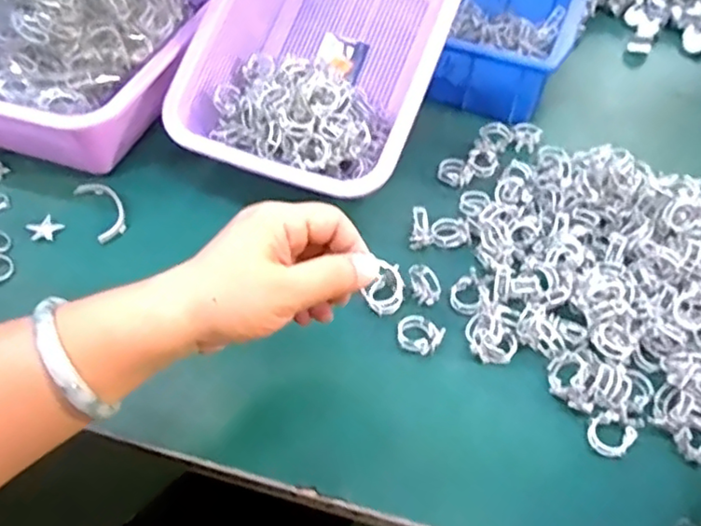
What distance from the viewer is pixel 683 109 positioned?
26.00 inches

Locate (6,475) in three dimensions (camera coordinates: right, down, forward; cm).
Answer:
(-17.5, 10.8, 32.2)

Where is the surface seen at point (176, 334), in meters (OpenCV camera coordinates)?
(-0.085, 0.035, 0.310)

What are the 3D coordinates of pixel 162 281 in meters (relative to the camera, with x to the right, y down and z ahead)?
(-0.094, 0.009, 0.317)

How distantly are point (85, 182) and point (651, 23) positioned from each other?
0.624m

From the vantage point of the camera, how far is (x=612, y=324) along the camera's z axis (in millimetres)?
427

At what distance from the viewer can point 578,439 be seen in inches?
15.69

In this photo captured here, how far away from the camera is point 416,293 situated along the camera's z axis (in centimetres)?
46.2

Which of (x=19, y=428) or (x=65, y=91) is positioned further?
(x=65, y=91)

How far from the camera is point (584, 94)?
25.99 inches

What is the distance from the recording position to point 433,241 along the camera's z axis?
49.6 centimetres

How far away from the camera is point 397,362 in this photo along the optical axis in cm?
43.3

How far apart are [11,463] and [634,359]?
383 millimetres

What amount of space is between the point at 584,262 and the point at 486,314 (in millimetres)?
89

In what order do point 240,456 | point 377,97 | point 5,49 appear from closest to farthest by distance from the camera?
point 240,456
point 5,49
point 377,97

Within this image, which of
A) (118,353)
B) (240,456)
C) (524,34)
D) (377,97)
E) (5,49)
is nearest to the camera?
(118,353)

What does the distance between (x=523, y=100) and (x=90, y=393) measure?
45.8cm

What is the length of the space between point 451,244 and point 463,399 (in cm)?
13.2

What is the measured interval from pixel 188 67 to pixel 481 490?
1.256 ft

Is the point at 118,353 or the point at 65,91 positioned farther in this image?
the point at 65,91

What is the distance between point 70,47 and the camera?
1.569 ft

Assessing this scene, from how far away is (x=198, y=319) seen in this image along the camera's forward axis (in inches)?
12.18

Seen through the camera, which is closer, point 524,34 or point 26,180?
point 26,180
